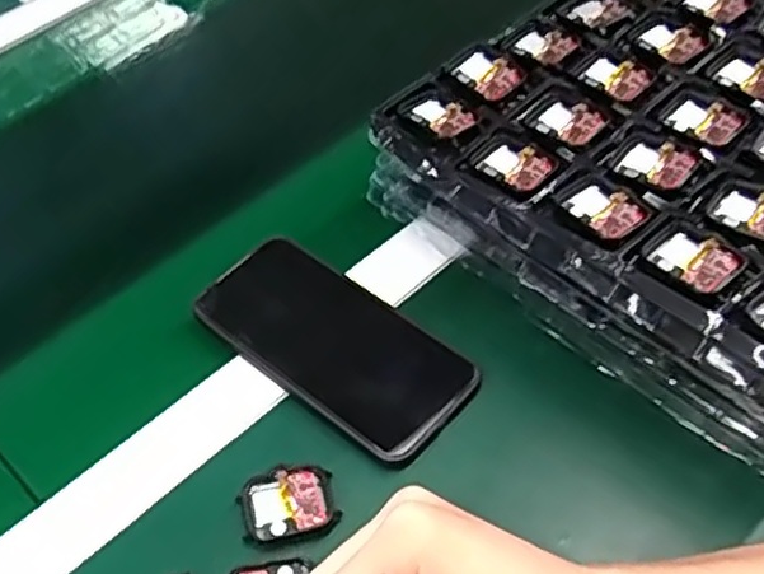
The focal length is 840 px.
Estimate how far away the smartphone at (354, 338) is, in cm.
47.0
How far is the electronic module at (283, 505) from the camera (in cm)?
41.6
